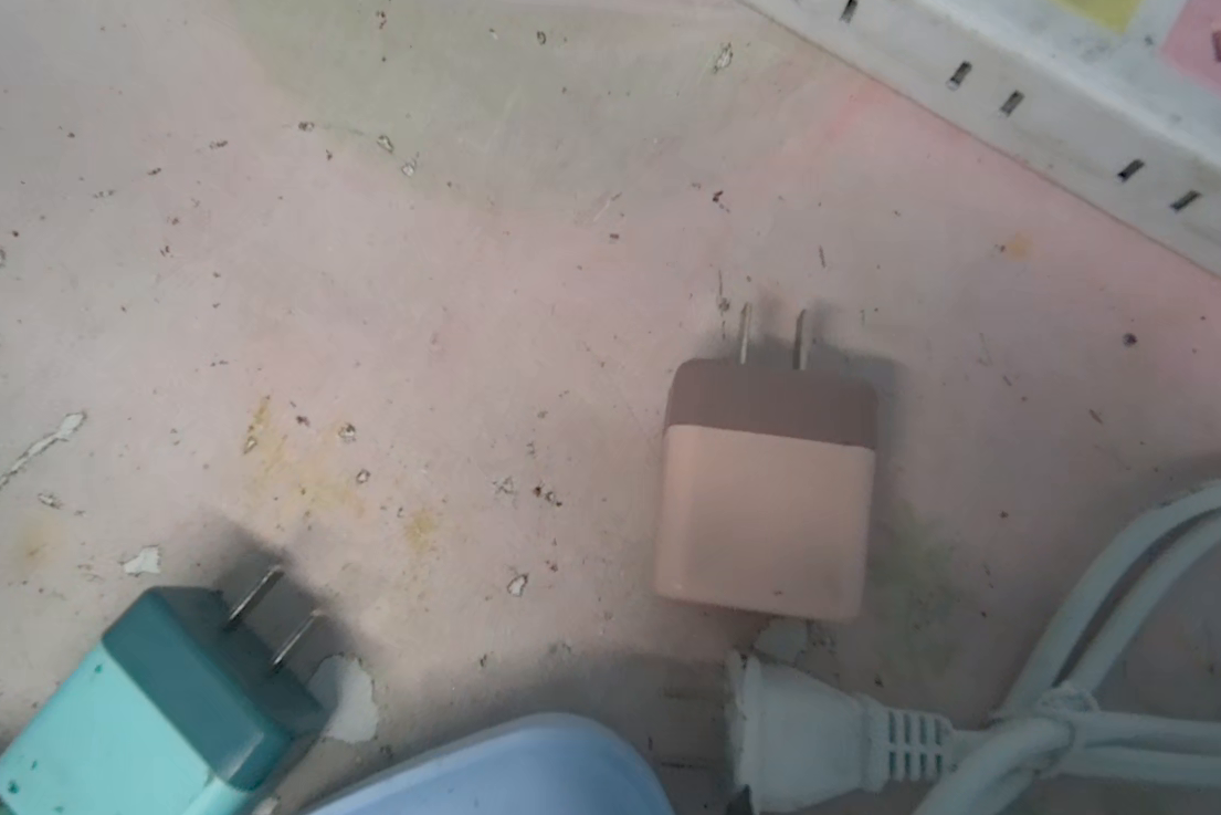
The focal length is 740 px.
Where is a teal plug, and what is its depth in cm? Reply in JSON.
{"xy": [171, 742], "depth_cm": 13.9}
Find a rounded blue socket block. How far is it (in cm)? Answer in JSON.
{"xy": [470, 802], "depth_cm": 15.7}
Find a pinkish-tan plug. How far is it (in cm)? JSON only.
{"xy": [762, 490], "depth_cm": 14.6}
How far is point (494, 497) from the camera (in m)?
0.174
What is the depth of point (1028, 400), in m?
0.174
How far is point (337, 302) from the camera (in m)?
0.185
